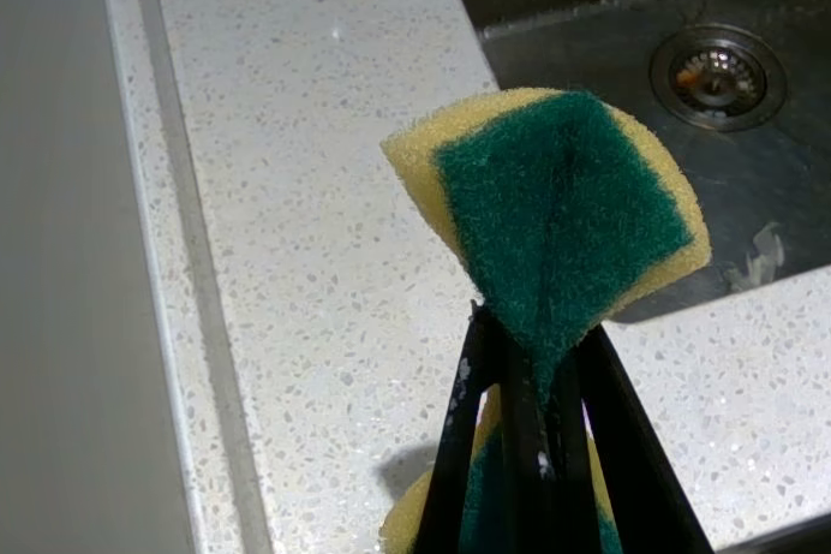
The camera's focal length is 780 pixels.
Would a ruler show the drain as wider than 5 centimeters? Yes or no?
yes
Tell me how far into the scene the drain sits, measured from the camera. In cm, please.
Depth: 65.5 centimeters.
